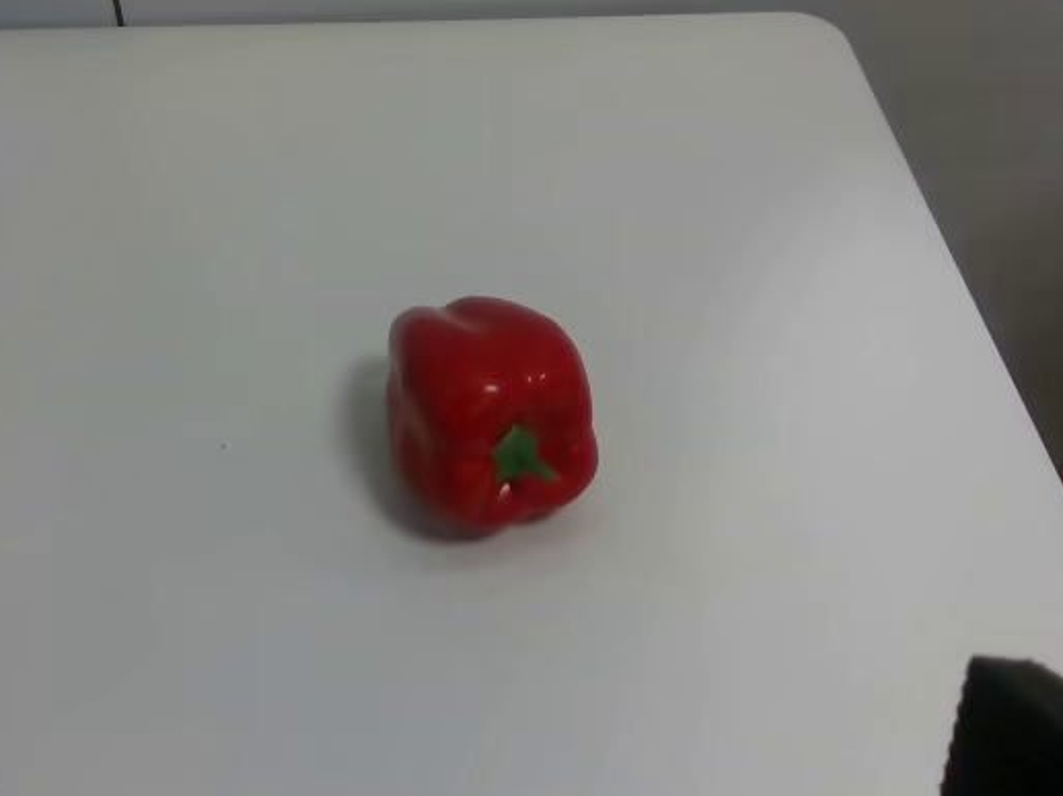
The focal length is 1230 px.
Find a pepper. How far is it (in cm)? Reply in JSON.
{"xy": [492, 410], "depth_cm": 41.3}
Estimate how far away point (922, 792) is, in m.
0.390
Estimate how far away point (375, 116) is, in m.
0.602
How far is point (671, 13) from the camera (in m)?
0.670
